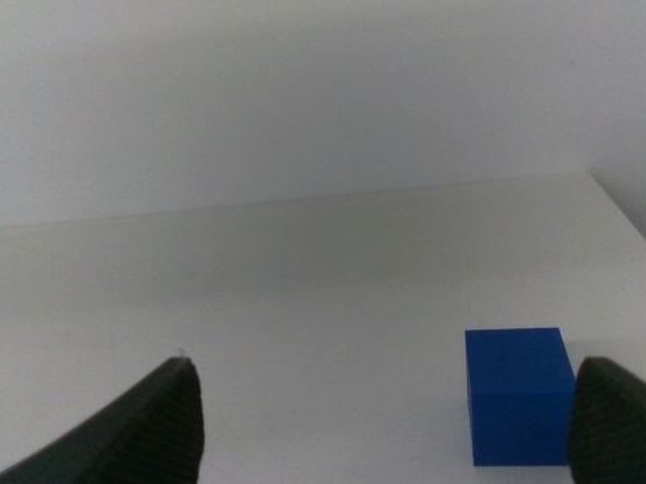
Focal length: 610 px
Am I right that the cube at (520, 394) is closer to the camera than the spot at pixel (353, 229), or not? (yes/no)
yes
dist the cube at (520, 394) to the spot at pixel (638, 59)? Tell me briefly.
Straight line: 44.3 cm.
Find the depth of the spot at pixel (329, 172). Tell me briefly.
About 65.4 cm.
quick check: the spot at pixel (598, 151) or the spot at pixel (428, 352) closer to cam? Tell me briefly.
That's the spot at pixel (428, 352).
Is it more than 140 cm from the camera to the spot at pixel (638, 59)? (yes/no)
no
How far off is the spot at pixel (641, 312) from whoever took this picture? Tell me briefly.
That's 41.6 cm.
